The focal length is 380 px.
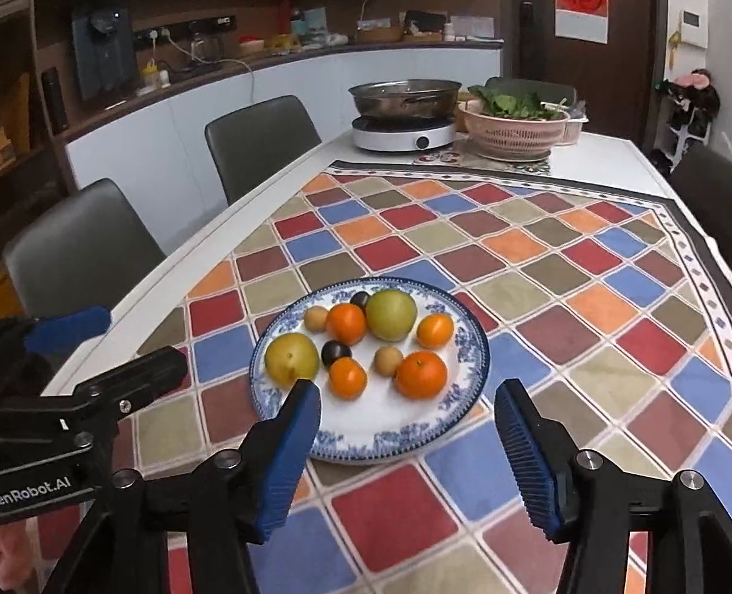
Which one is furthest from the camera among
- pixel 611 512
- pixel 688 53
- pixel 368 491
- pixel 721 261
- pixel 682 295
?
pixel 688 53

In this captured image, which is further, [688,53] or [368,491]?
[688,53]

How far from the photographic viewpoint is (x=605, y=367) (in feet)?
0.96

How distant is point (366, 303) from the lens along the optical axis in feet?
1.14

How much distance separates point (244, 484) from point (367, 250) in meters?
0.43

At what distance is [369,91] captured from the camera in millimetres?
761

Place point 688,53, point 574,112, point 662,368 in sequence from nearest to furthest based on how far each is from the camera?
point 662,368, point 574,112, point 688,53

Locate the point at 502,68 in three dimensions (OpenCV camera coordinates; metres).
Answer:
(0.664, -1.164, 1.552)

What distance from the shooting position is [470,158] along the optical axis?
2.453 feet

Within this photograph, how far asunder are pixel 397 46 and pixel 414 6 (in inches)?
14.47

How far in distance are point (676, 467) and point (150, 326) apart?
0.57 m

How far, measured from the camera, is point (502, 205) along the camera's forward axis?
0.56 meters

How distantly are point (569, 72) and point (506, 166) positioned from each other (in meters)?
1.74

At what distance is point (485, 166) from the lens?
69.9cm

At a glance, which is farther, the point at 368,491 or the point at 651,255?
the point at 651,255

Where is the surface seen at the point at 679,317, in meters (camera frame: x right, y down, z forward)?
(0.358, 0.027, 0.321)

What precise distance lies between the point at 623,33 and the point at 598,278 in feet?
7.14

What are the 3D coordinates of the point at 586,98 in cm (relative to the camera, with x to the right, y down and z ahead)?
(131.5, -122.0, 175.5)

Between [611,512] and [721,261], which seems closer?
[611,512]

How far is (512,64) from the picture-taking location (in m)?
1.67

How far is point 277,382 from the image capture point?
0.30 meters

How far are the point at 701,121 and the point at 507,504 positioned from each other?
2141mm

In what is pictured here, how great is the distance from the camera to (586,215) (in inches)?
20.15
